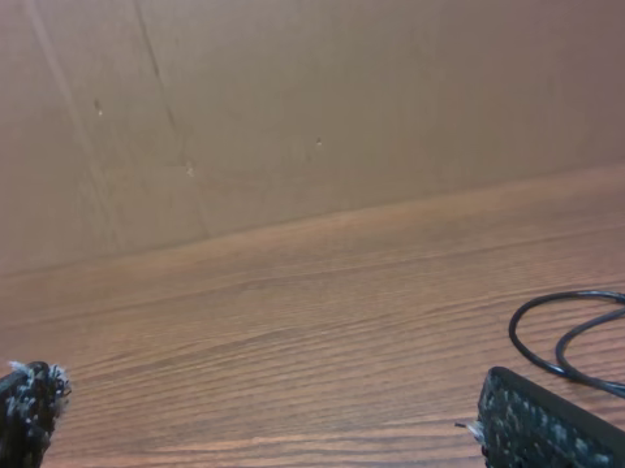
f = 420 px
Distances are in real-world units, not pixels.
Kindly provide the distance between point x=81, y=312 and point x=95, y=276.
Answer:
10.1 centimeters
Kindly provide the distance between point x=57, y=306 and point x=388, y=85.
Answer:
53.9 centimeters
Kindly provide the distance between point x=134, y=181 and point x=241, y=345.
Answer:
34.9 centimeters
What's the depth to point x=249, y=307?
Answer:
46.1 centimeters
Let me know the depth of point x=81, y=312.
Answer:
51.9 centimeters
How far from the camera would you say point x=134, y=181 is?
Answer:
61.9 centimeters
